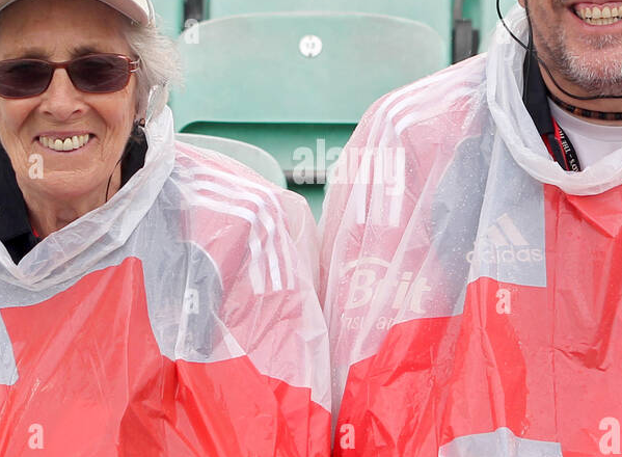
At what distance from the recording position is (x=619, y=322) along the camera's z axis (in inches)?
71.7

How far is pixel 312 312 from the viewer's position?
1.86 meters

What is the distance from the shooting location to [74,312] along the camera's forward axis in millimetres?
1816

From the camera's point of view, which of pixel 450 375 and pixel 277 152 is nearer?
pixel 450 375

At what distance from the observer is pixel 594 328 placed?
183 centimetres

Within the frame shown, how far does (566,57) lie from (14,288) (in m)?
0.85

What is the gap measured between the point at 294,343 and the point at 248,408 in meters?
0.12

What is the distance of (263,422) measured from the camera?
1.75m

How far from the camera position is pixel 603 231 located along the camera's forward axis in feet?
6.07

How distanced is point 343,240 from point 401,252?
0.10 m

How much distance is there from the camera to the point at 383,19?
2.82 metres

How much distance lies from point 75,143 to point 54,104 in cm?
6

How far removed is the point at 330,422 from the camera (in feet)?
5.99

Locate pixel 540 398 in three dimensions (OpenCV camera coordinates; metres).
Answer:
(0.31, 0.23, 1.79)

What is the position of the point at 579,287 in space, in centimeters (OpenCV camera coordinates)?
(37, 8, 184)

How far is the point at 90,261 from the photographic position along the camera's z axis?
184 centimetres

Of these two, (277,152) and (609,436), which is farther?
(277,152)

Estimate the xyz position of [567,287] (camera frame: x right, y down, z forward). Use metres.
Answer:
(0.36, 0.08, 1.84)

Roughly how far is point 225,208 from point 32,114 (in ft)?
0.96

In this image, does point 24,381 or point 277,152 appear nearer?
point 24,381

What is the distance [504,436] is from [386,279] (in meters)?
0.29
